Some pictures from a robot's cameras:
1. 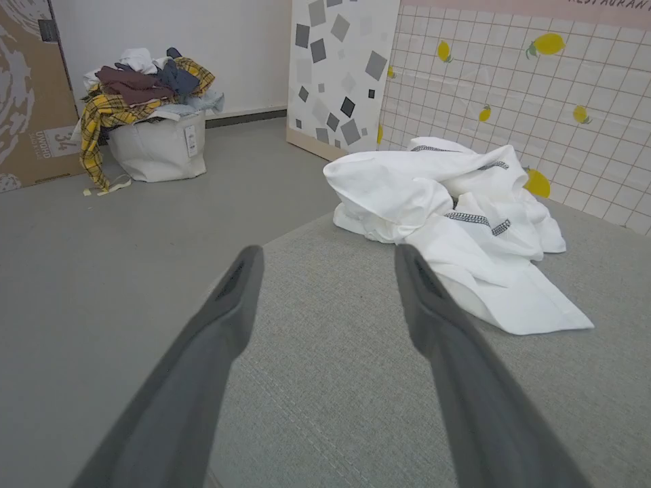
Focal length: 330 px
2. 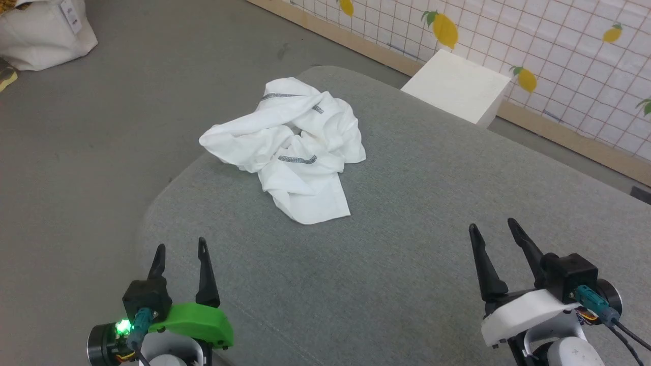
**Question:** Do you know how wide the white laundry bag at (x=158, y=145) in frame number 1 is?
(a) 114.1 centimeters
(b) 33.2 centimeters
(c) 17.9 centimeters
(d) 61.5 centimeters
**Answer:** (b)

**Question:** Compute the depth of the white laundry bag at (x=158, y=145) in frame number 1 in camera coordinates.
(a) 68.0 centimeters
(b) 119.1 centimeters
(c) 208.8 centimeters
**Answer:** (b)

